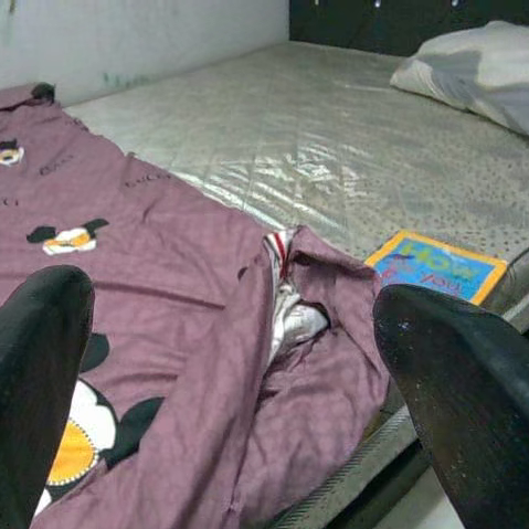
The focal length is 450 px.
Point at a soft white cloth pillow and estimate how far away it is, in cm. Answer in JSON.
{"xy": [494, 71], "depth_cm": 102.5}
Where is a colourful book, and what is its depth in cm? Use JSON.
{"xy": [413, 258], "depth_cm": 67.4}
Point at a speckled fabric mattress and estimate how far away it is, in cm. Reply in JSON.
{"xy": [295, 133], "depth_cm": 113.2}
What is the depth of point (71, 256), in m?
0.741
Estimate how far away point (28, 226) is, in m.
0.837
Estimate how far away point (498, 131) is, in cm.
102.1
